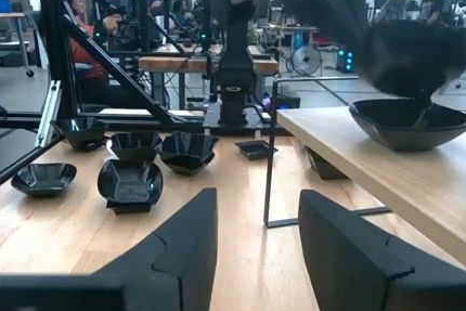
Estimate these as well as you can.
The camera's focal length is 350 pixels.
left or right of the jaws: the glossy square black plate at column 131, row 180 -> left
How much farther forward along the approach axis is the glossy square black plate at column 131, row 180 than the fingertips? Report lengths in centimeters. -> 38.0
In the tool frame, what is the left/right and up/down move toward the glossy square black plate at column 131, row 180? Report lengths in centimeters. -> 14.9 left, 16.6 down
